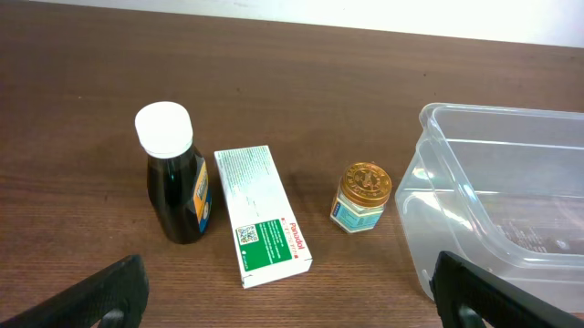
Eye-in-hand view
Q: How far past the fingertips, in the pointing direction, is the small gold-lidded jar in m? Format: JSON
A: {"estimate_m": 0.122}
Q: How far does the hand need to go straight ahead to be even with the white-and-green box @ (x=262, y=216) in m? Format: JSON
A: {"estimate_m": 0.116}
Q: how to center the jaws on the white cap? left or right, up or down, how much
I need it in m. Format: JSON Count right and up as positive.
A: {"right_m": -0.073, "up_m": 0.015}
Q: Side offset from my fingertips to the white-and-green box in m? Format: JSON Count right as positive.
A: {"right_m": -0.022}
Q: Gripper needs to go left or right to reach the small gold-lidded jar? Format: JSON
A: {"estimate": "right"}
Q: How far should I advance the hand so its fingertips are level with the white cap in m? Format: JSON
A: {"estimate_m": 0.092}
